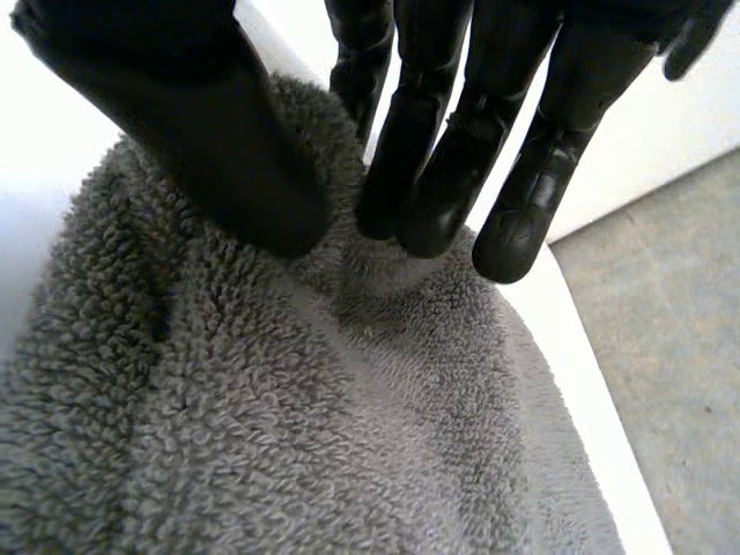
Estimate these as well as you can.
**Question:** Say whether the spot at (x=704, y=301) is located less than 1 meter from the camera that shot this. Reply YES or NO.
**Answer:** YES

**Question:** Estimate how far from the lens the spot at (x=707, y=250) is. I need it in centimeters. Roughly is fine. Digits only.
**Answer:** 65

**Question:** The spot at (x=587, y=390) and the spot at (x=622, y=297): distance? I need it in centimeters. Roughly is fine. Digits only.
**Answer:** 24

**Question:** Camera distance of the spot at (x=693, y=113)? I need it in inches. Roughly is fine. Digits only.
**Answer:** 25

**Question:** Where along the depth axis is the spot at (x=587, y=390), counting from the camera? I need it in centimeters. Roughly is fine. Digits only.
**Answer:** 53

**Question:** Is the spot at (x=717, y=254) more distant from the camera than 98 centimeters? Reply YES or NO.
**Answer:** NO

